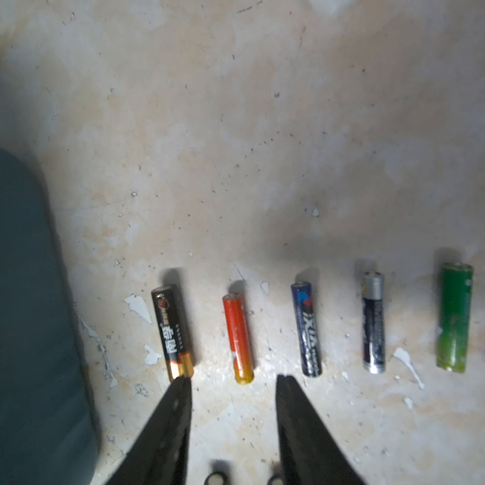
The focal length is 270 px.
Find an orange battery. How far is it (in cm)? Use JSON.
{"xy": [233, 300], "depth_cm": 13.8}
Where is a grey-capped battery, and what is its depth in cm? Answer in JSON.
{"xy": [373, 336], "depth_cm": 12.3}
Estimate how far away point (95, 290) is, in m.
0.172
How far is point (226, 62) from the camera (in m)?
0.136
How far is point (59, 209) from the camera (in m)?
0.173
